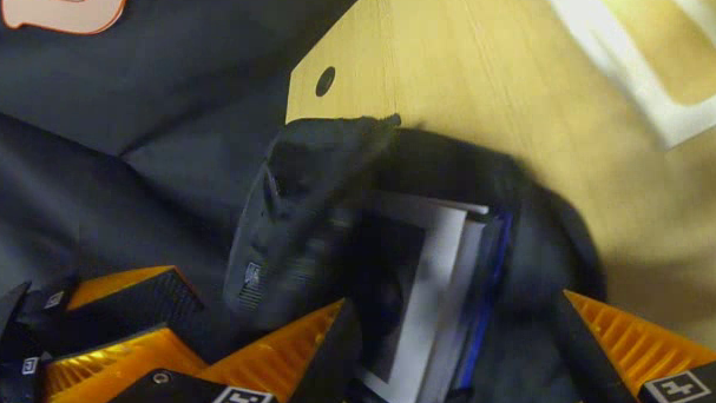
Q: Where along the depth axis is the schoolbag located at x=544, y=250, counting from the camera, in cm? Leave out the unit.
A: 20.1
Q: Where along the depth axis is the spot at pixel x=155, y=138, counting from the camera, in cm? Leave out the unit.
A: 86.5
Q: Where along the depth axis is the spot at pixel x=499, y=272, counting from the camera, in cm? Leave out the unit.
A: 22.3
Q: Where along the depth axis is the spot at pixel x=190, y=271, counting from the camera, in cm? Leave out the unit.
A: 75.3
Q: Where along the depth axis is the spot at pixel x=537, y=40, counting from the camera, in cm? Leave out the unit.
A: 25.7
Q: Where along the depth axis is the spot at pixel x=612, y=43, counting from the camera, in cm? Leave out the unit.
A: 19.0
